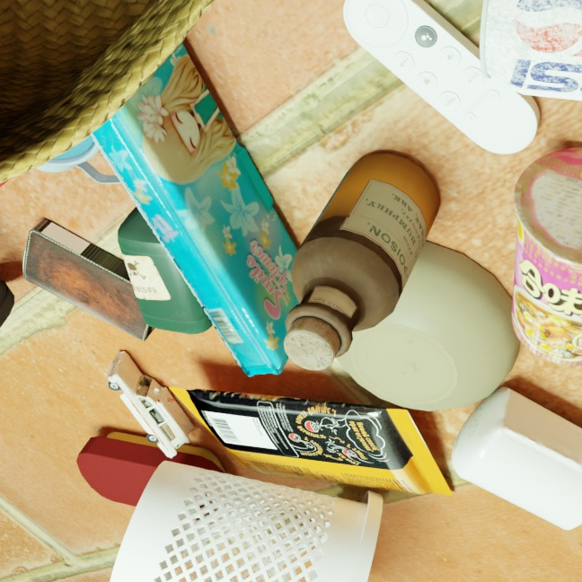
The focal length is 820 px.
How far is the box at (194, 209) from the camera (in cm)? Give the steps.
Opposite edges: (129, 98), (287, 361)
Physical size ~ 20.9 cm
Size in the image = sqrt((287 - 129)**2 + (361 - 98)**2) = 307 px
Distance = focal length * physical size / size in the image = 820 * 20.9 / 307 = 55.8 cm
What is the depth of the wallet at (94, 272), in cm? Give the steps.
Opposite edges: (23, 260), (151, 328)
Physical size ~ 12.6 cm
Size in the image = sqrt((151 - 23)**2 + (328 - 260)**2) = 145 px
Distance = focal length * physical size / size in the image = 820 * 12.6 / 145 = 71.3 cm
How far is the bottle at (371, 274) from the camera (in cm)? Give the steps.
Opposite edges: (407, 156), (302, 368)
Physical size ~ 14.4 cm
Size in the image = sqrt((407 - 302)**2 + (368 - 156)**2) = 237 px
Distance = focal length * physical size / size in the image = 820 * 14.4 / 237 = 49.8 cm
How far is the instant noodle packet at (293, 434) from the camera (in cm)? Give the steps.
Opposite edges: (170, 388), (449, 493)
Physical size ~ 26.4 cm
Size in the image = sqrt((449 - 170)**2 + (493 - 388)**2) = 298 px
Distance = focal length * physical size / size in the image = 820 * 26.4 / 298 = 72.6 cm
